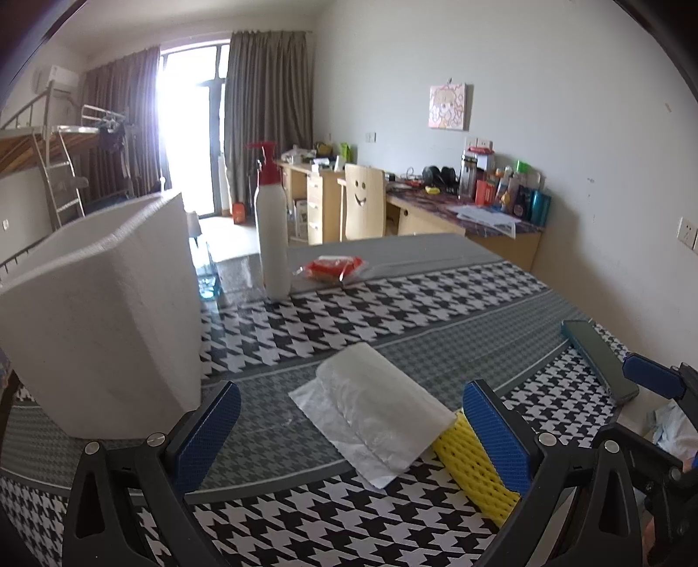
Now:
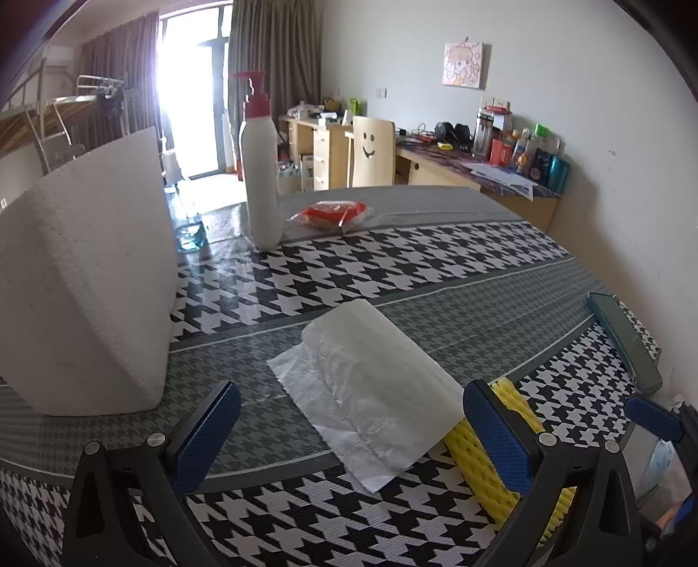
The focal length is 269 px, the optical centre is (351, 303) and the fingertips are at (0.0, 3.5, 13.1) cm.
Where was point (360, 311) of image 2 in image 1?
[362, 352]
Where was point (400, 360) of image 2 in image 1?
[395, 387]
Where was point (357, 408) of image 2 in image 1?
[364, 426]
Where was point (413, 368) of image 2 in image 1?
[405, 393]
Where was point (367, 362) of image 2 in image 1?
[370, 390]
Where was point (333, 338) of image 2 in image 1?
[342, 374]
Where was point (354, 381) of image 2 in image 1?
[360, 405]
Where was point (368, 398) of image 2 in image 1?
[372, 417]
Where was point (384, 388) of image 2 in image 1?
[383, 409]
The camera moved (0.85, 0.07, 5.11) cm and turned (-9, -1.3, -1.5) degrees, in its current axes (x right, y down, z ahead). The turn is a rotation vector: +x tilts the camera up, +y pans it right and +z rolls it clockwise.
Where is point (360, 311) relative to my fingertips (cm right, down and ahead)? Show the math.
In image 1: (362, 352)
Lens distortion: small
Without the rotation = (362, 352) rotated by (9, 1.3, 1.5) degrees = (367, 310)
Shift in x = 367 − 360 = 7 px, too small to triangulate
Depth by eye ≈ 19.1 cm
Right of the camera = (x − centre x) × depth ÷ focal length = (360 − 351) × 19.1 ÷ 269 = 0.6 cm
Down from the camera = (y − centre y) × depth ÷ focal length = (311 − 303) × 19.1 ÷ 269 = 0.6 cm
Offset = (right, down, depth) − fingertips = (0.6, 0.6, 19.1) − (0.0, 3.5, 13.1) = (0.6, -2.9, 6.0) cm
If I closed now, would that point be between the fingertips? no
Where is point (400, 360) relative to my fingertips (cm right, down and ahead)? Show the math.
In image 1: (395, 387)
Lens distortion: too large to triangulate
Depth by eye ≈ 15.8 cm
Right of the camera = (x − centre x) × depth ÷ focal length = (400 − 351) × 15.8 ÷ 269 = 2.9 cm
Down from the camera = (y − centre y) × depth ÷ focal length = (360 − 303) × 15.8 ÷ 269 = 3.3 cm
Offset = (right, down, depth) − fingertips = (2.9, 3.3, 15.8) − (0.0, 3.5, 13.1) = (2.9, -0.2, 2.7) cm
If I closed now, would that point be between the fingertips? no
